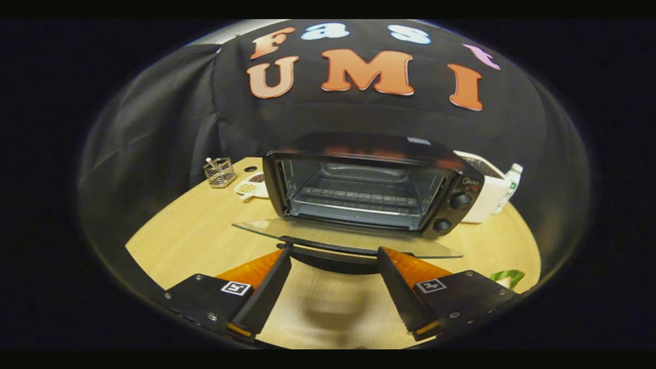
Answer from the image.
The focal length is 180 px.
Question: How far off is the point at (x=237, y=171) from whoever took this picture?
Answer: 30.1 in

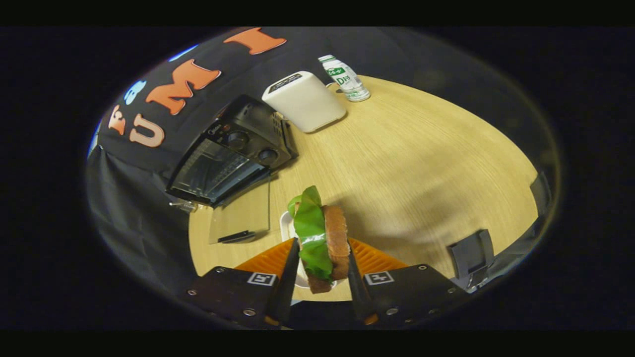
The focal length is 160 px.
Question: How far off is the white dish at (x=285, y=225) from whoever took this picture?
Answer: 9.6 in

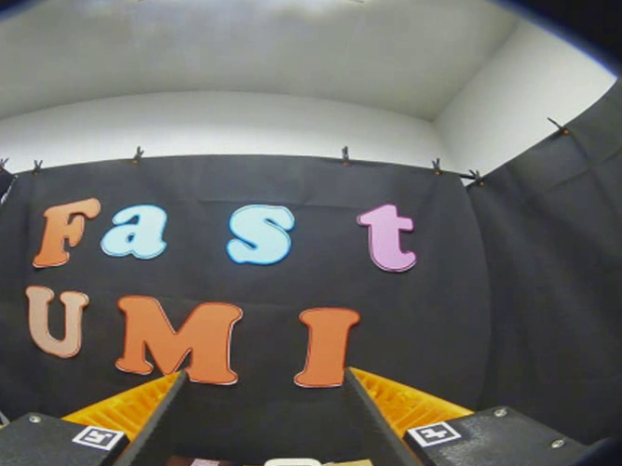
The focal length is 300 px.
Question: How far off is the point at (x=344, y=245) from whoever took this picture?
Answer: 39.0 in

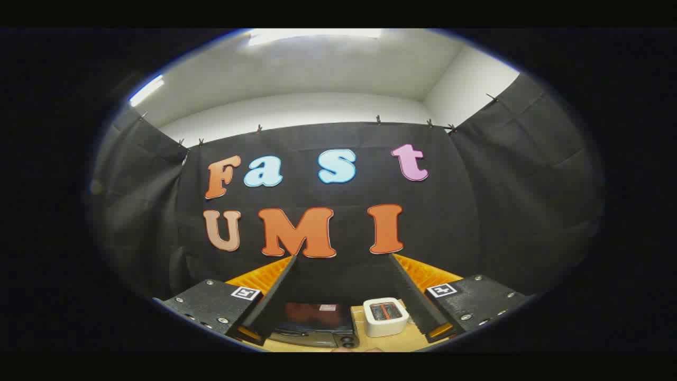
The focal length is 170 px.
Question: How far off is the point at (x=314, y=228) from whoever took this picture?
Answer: 31.7 in

